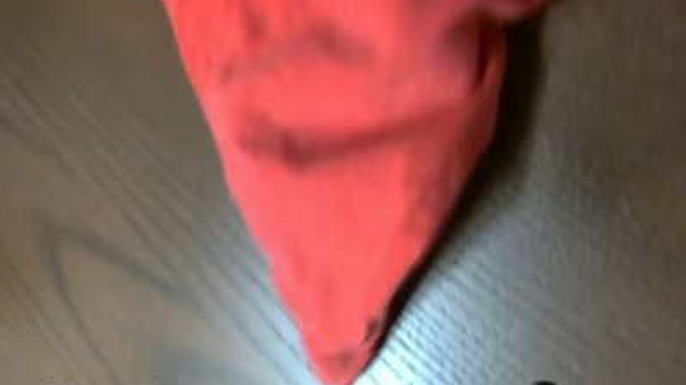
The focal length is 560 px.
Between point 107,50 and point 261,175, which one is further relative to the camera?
point 107,50

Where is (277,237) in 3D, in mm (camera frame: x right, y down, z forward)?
(-24, 16, 198)

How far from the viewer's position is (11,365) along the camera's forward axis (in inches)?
12.03

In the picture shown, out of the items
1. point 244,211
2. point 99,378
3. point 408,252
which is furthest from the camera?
point 99,378

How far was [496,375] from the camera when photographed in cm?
18.0

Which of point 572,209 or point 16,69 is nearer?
point 572,209

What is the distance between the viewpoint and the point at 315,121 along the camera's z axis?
179mm

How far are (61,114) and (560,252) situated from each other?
0.225 metres

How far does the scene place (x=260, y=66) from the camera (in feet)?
0.611

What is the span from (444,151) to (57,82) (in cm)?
19.4

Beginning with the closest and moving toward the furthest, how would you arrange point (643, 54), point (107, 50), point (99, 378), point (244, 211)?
point (643, 54) → point (244, 211) → point (107, 50) → point (99, 378)

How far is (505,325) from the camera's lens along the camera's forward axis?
0.177 m

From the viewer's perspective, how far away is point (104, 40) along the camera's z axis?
0.242 m

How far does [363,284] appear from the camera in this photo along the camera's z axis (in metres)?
0.187

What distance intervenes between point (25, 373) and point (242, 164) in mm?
212

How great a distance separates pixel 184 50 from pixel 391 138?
0.316ft

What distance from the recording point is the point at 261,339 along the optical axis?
0.220 metres

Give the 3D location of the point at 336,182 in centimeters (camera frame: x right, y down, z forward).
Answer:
(-0.3, -0.3, 18.1)

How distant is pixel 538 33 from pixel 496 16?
0.016 metres

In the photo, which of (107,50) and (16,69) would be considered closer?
(107,50)

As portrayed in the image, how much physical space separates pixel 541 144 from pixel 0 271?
0.289 meters

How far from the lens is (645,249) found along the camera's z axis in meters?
0.158

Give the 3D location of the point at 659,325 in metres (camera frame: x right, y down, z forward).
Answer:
(0.086, 0.037, 0.158)
